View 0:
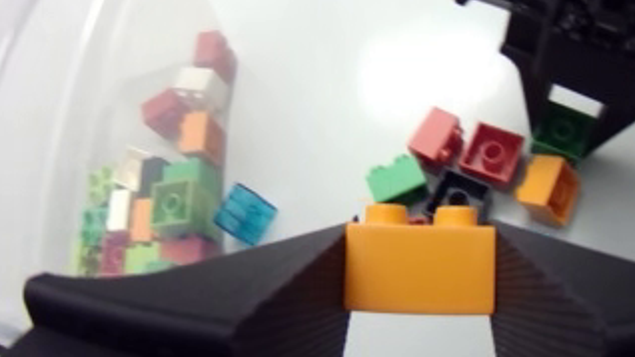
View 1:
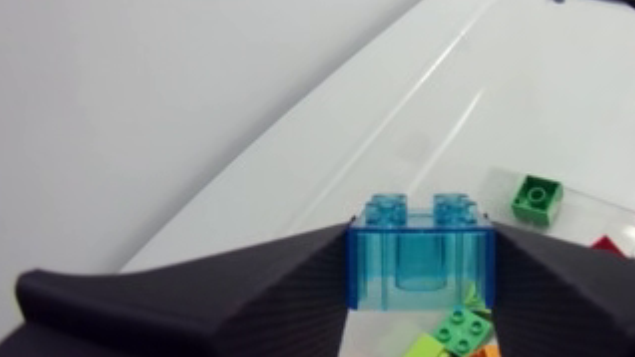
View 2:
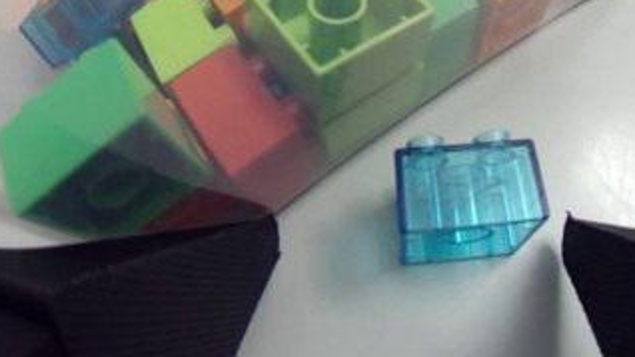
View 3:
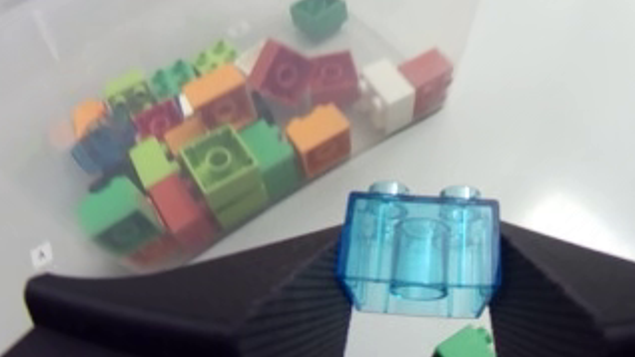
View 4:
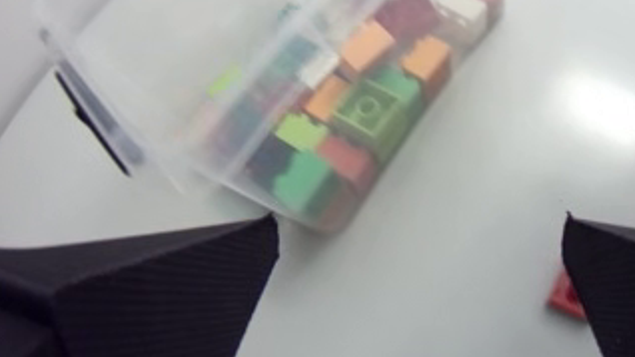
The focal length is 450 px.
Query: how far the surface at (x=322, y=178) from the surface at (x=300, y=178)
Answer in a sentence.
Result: My estimate is 0.020 meters.
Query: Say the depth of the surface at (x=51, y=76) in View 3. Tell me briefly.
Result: 0.111 meters.
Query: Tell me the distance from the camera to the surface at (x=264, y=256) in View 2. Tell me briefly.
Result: 0.116 meters, roughly.
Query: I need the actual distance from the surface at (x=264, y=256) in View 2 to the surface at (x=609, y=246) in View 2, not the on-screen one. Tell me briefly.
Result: Around 0.081 meters.
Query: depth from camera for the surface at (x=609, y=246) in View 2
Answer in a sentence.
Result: It's about 0.074 meters away.
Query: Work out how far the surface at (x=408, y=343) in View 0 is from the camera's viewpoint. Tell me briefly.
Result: Close to 0.255 meters.
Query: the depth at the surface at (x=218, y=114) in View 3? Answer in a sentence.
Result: The camera is 0.176 meters from the surface at (x=218, y=114) in View 3.
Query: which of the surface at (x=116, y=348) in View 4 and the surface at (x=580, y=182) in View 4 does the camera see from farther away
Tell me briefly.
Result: Probably the surface at (x=580, y=182) in View 4.
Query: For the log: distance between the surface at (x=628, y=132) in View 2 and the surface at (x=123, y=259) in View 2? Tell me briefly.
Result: About 0.140 meters.
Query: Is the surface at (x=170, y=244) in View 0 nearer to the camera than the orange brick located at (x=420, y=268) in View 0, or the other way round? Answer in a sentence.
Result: The orange brick located at (x=420, y=268) in View 0 is in front.
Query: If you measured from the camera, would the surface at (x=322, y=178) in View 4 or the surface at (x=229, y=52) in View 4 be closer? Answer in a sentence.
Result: I'd say the surface at (x=322, y=178) in View 4.
